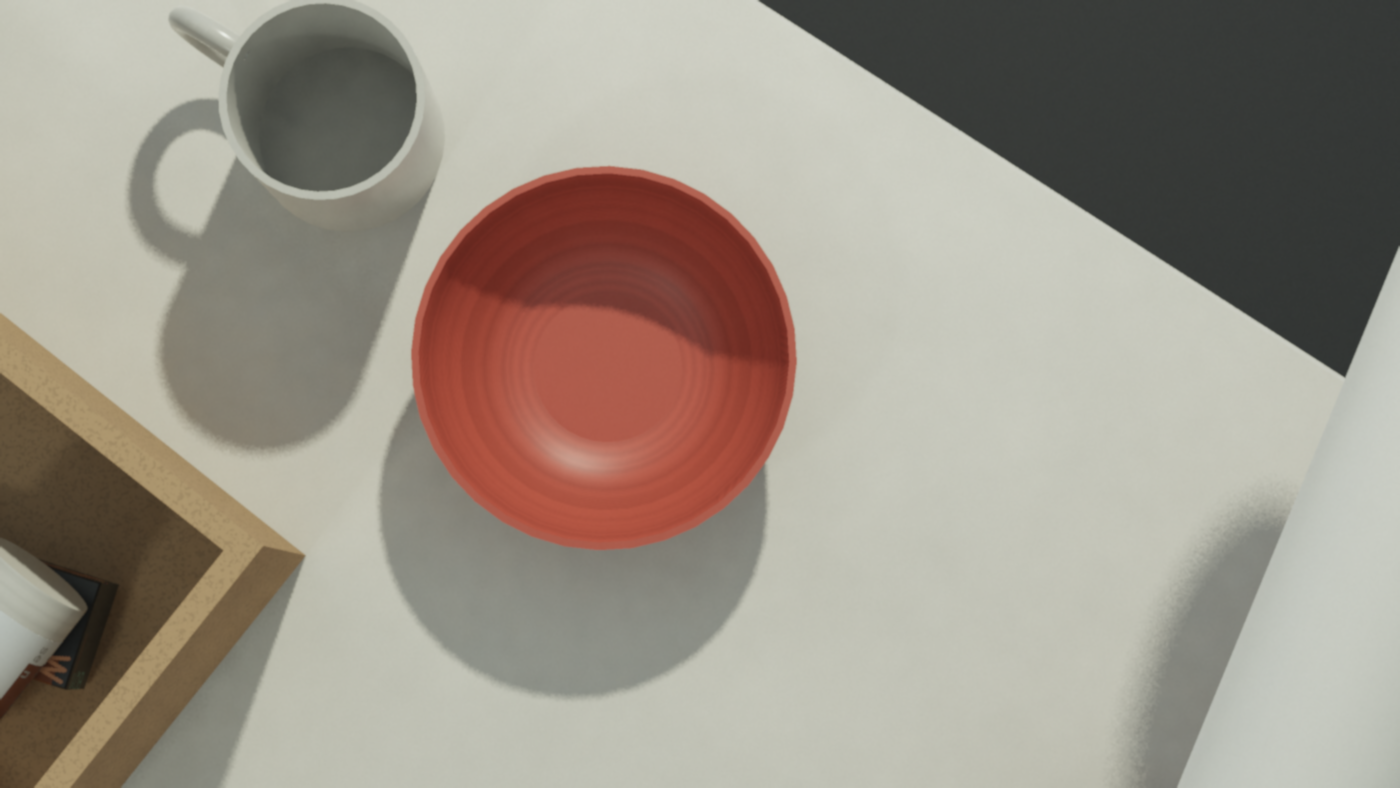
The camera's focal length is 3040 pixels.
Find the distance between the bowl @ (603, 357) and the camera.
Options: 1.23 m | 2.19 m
1.23 m
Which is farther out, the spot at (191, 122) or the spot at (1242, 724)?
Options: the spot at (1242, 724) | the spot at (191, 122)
the spot at (191, 122)
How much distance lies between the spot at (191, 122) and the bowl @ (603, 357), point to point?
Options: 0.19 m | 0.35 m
0.19 m
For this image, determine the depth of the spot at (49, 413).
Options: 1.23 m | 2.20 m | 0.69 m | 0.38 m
1.23 m
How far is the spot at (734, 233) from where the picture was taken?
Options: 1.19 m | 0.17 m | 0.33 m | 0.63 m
1.19 m
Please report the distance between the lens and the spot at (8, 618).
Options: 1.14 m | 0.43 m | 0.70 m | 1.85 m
1.14 m
